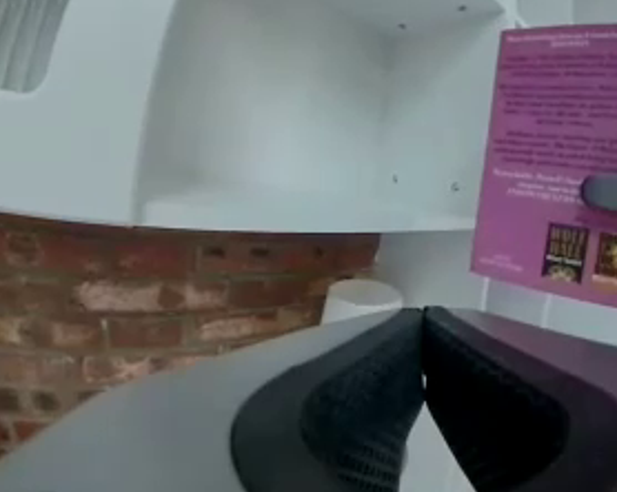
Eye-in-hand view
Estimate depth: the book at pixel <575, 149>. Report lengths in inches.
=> 8in.
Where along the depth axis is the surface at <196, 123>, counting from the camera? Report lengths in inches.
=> 17in.
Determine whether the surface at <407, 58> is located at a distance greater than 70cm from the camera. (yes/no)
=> No.
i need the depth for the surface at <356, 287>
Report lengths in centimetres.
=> 54cm.
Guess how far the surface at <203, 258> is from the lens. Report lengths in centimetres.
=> 55cm.
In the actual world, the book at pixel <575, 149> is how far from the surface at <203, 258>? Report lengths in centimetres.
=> 52cm.
